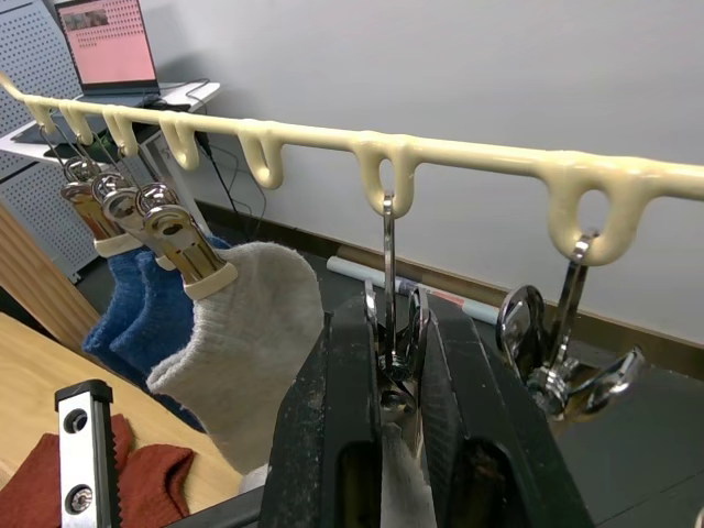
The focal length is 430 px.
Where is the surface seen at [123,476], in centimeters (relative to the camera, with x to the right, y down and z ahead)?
(-16.8, 15.7, 31.0)

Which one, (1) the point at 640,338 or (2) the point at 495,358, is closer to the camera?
(2) the point at 495,358

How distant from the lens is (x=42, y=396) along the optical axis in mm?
390

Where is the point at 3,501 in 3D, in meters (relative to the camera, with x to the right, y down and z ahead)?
(-0.259, 0.177, 0.315)

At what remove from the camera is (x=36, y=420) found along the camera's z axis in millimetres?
371

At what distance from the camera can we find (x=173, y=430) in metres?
0.337

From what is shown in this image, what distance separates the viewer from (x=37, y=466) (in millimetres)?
330

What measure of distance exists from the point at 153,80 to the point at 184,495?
1.031 metres

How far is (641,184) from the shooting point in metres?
0.078

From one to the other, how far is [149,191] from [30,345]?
16.40 inches

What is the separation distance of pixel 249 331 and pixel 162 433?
0.244 metres

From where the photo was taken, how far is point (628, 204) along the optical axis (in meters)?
0.080

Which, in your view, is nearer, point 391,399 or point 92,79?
point 391,399

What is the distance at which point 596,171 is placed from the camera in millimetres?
81

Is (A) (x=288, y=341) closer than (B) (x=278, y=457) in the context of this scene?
No

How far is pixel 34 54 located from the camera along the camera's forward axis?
4.192ft
